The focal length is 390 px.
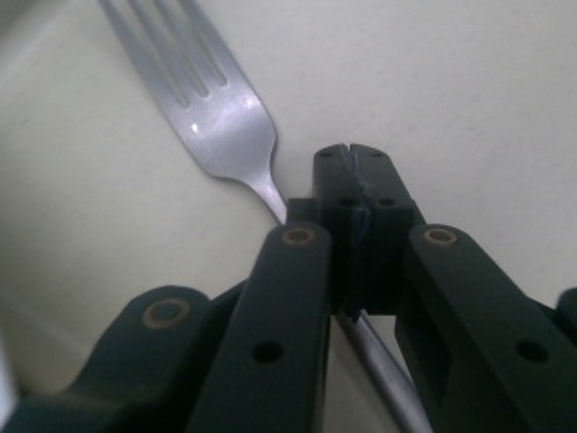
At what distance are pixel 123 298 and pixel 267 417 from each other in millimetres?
75

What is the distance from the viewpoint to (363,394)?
102 mm

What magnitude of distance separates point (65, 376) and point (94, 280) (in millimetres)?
25

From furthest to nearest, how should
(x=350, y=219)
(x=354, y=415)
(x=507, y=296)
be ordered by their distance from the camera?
(x=354, y=415), (x=350, y=219), (x=507, y=296)

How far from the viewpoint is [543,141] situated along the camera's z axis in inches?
4.32

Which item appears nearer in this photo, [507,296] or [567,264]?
[507,296]

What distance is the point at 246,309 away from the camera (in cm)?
6.2

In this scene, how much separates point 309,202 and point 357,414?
0.195 feet

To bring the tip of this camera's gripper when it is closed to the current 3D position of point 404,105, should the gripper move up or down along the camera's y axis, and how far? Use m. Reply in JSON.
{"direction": "up", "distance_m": 0.027}

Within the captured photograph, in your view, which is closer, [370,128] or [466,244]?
[466,244]

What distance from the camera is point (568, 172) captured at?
110 mm

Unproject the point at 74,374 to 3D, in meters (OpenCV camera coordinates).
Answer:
(-0.055, 0.041, 0.105)

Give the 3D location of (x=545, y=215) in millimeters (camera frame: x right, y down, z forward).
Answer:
(76, 0, 109)

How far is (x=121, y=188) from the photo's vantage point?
4.23 inches

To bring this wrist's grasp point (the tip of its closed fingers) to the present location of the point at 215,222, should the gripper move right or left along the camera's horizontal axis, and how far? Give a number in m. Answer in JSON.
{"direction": "left", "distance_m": 0.033}

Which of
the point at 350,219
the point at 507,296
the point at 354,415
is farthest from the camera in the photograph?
the point at 354,415

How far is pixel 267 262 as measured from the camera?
73 millimetres

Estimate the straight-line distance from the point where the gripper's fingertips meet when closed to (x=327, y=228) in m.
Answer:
0.02

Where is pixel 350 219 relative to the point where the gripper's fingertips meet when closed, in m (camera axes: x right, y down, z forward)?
(0.000, 0.005, -0.024)

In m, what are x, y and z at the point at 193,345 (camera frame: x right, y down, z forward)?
(-0.014, 0.019, 0.059)

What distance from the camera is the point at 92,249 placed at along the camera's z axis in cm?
10.6

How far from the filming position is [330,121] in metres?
0.11

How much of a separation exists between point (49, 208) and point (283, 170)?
6.1cm

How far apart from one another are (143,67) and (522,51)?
0.356 feet

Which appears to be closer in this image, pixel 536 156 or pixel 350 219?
pixel 350 219

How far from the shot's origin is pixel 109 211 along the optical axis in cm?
10.7

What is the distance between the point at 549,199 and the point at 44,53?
146mm
